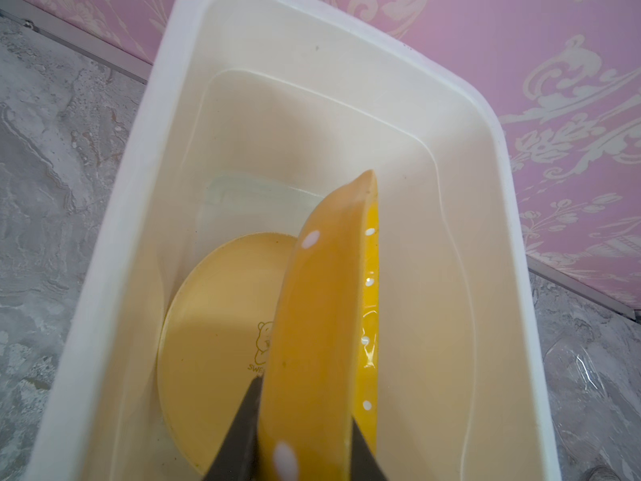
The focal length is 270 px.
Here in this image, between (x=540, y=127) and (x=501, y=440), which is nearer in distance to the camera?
(x=501, y=440)

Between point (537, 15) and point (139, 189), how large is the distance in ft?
0.944

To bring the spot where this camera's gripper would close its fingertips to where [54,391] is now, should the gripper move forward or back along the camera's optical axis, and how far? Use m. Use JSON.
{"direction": "back", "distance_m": 0.020}

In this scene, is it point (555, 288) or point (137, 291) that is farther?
point (555, 288)

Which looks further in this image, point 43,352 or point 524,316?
point 43,352

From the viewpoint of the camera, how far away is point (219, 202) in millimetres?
282

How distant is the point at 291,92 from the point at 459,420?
24.6 centimetres

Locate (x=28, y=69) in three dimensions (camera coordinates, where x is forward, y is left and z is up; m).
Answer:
(0.231, 0.283, 0.155)

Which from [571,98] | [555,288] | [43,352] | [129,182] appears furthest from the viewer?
[555,288]

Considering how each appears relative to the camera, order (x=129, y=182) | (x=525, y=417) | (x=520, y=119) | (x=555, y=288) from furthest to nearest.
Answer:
1. (x=555, y=288)
2. (x=520, y=119)
3. (x=525, y=417)
4. (x=129, y=182)

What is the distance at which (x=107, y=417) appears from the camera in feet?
0.316

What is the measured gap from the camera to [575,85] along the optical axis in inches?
9.88

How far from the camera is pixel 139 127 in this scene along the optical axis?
0.337 feet

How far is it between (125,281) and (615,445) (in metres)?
0.725

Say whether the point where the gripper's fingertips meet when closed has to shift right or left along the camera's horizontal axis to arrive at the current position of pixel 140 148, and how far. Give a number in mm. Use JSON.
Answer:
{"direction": "left", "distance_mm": 63}

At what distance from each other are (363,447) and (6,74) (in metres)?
0.393

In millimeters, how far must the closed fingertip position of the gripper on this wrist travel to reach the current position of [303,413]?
42

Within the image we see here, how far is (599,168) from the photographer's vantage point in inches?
12.81

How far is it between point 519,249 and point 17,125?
41.8 cm

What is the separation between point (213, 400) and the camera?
211mm

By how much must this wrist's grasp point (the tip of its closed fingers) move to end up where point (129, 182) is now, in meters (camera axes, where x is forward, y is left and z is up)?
(0.001, 0.064, 0.070)

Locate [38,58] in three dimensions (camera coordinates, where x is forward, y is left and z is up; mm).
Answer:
(237, 279, 169)

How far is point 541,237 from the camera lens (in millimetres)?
473

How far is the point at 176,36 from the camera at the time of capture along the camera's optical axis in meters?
0.119

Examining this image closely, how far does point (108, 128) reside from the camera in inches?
9.93

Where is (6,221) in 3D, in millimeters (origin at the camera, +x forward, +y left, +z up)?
(202, 265, 15)

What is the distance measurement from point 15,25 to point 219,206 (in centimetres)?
25.7
